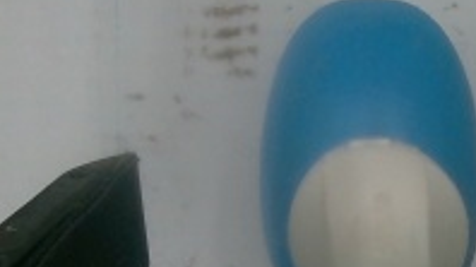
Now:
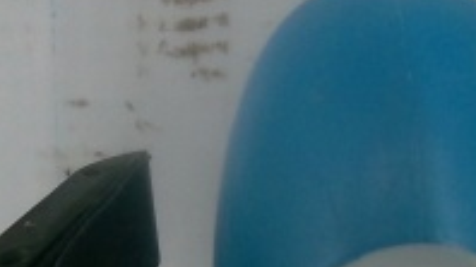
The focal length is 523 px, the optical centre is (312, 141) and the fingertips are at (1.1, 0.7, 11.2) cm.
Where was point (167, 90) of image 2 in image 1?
[208, 86]
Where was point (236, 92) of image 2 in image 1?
[265, 87]
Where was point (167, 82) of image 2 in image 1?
[208, 80]
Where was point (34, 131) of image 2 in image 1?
[100, 119]
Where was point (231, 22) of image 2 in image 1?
[260, 31]
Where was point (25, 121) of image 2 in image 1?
[93, 112]
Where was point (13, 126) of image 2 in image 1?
[83, 116]
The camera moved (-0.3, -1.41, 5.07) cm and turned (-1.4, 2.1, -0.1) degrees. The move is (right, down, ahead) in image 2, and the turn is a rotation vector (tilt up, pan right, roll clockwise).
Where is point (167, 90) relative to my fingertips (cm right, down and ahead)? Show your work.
Match in image 1: (208, 86)
Lens distortion: small
With the camera's turn undone = (208, 86) rotated by (1.4, -2.1, 0.1) degrees = (188, 72)
Shift in x = 188 − 167 = 21 px
Pixels from centre = 188 − 312 = -124 px
Depth = (focal length × move right − pixels from centre × move ahead) / shift = (523 × (-0.3) − (-124) × 5.07) / 21 = (-156.9 − (-628.68)) / 21 = 471.78 / 21 = 22.5 cm
Right of the camera = (x − centre x) × depth / focal length = (167 − 312) × 22.5 / 523 = -6.2 cm
Down from the camera = (y − centre y) × depth / focal length = (90 − 141) × 22.5 / 523 = -2.2 cm
From the fingertips = (right, down, depth) − fingertips = (-6.2, -2.2, 22.5) − (1.1, 0.7, 11.2) = (-7.3, -2.9, 11.3) cm
Between the fingers? no
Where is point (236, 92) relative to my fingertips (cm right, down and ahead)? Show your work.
Match in image 1: (265, 87)
Lens distortion: small
With the camera's turn undone = (265, 87) rotated by (1.4, -2.1, 0.1) degrees = (246, 74)
Shift in y = 74 − 92 = -18 px
Pixels from centre = 74 − 141 = -67 px
Depth = (focal length × move down − pixels from centre × move ahead) / shift = (523 × (-1.41) − (-67) × 5.07) / (-18) = (-737.43 − (-339.69)) / (-18) = -397.74 / (-18) = 22.1 cm
Right of the camera = (x − centre x) × depth / focal length = (236 − 312) × 22.1 / 523 = -3.2 cm
Down from the camera = (y − centre y) × depth / focal length = (92 − 141) × 22.1 / 523 = -2.1 cm
From the fingertips = (right, down, depth) − fingertips = (-3.2, -2.1, 22.1) − (1.1, 0.7, 11.2) = (-4.3, -2.8, 10.9) cm
Between the fingers? no
